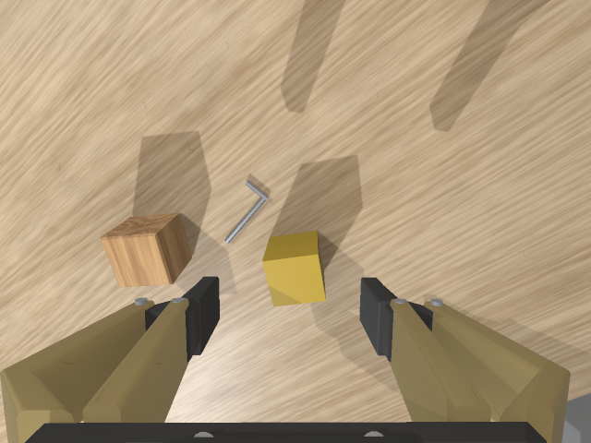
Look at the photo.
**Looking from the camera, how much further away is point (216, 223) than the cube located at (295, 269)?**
Approximately 2.9cm

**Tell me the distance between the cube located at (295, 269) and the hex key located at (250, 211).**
Approximately 5.1cm

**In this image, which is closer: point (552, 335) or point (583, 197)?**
Point (583, 197)

